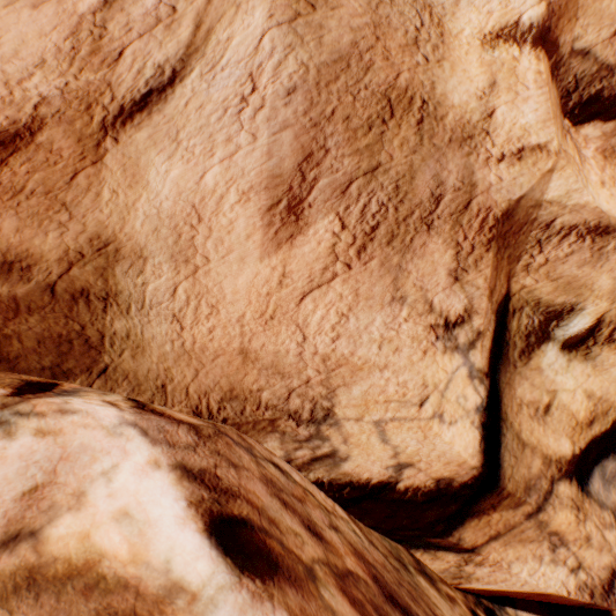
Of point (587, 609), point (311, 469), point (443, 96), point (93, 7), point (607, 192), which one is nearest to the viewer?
point (93, 7)

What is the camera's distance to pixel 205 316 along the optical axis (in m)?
2.77

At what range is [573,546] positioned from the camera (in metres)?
3.71

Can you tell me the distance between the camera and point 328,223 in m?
2.73

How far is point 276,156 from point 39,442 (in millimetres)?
2279

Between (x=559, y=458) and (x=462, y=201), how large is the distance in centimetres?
272

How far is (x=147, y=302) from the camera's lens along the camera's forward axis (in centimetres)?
281

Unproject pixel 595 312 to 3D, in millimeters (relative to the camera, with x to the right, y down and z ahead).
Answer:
(2786, 47, 3699)

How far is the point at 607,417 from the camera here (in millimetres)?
4010

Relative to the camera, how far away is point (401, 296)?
2.91 metres

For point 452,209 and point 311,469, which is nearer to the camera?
point 452,209

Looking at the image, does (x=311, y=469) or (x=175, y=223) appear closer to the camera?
(x=175, y=223)

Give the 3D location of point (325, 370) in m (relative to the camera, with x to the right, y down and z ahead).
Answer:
(0.13, 0.48, 2.84)

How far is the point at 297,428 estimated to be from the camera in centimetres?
304

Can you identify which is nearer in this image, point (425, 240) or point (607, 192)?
point (425, 240)

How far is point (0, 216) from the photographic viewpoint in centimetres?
255

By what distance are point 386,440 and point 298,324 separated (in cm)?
123

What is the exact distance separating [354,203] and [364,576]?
106 inches

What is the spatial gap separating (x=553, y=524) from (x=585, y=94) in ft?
13.7

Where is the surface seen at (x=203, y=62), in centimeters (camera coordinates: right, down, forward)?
(-69, -162, 243)

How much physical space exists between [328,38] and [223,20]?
696mm

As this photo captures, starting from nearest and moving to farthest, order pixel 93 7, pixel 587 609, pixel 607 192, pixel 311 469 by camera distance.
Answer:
pixel 93 7 < pixel 311 469 < pixel 607 192 < pixel 587 609

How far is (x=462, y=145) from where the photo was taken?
3.05 m
